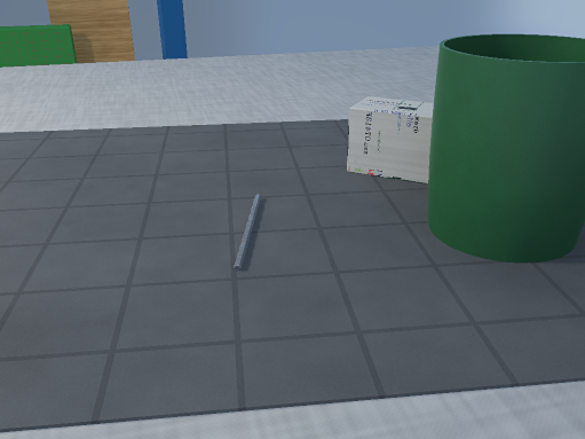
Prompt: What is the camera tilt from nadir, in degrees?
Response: 65

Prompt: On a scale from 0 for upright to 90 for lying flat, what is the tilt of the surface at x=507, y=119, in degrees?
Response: 0

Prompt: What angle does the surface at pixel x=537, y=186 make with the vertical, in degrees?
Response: 2

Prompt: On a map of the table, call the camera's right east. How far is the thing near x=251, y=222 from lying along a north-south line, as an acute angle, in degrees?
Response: 4

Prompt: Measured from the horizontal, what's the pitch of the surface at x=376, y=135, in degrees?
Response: 90

